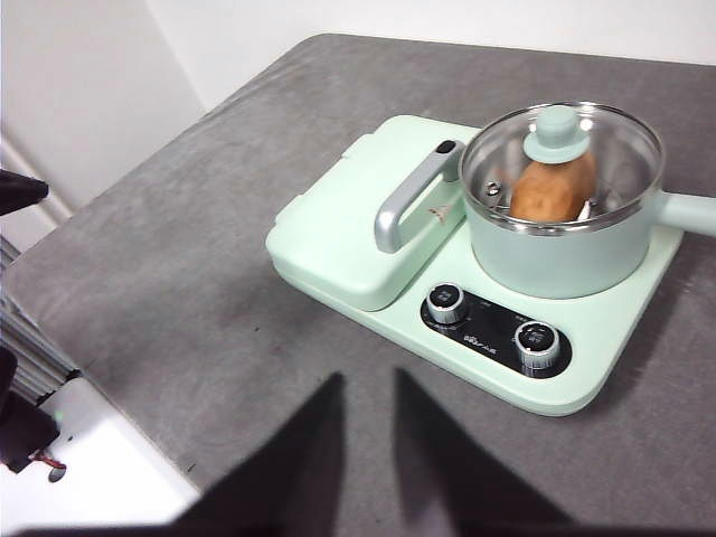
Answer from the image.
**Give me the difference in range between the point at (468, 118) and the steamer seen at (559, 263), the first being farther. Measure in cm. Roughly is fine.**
About 34 centimetres.

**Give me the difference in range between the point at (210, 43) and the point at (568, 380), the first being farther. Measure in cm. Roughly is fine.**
About 99 centimetres.

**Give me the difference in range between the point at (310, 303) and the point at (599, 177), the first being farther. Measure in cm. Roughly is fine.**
About 15 centimetres.

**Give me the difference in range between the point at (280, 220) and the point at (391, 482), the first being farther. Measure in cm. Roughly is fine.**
About 13 centimetres.

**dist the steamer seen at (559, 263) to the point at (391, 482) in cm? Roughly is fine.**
About 23 centimetres.

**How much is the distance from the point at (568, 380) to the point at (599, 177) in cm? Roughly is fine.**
About 17 centimetres.

